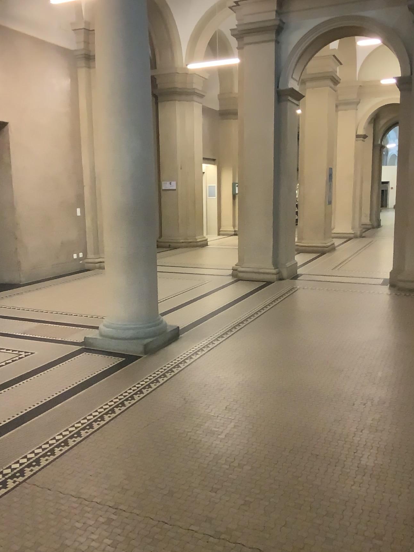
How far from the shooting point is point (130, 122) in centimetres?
493

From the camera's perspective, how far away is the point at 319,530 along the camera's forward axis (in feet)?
7.79

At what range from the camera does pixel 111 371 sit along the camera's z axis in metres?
4.45

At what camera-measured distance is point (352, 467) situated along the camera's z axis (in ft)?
9.48

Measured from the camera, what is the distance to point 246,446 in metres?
3.13

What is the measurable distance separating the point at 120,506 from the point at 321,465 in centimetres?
112

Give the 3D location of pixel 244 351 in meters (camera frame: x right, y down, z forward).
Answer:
(0.35, 0.72, 4.90)

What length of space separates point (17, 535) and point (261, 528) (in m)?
1.11

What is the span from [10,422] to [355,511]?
7.43 ft

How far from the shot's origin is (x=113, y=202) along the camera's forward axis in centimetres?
492

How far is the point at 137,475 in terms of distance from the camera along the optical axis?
112 inches

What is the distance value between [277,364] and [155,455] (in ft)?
5.86

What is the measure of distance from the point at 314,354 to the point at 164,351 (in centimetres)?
141

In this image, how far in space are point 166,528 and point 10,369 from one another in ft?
8.44

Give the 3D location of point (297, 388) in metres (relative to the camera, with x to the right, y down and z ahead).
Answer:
(0.70, 0.87, 4.00)

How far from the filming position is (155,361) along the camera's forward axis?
15.4ft

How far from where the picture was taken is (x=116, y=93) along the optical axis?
15.9 ft

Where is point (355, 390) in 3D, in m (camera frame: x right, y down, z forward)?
(1.13, 0.87, 3.92)
